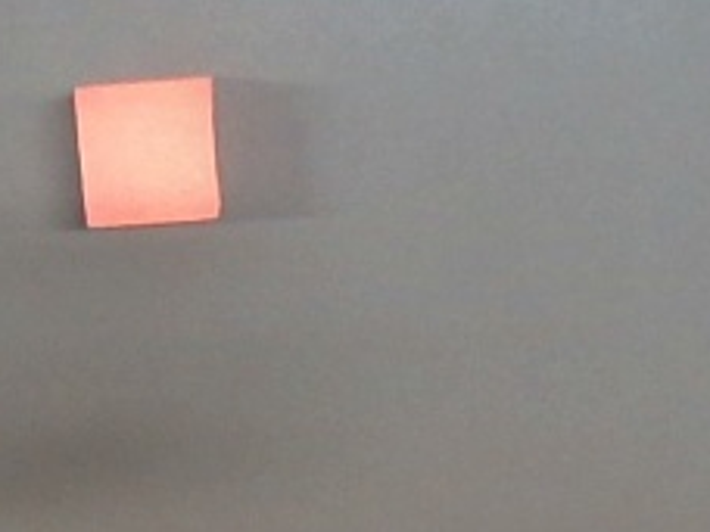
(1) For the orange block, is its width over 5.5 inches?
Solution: Nope.
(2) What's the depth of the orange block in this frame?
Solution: 21.2 inches.
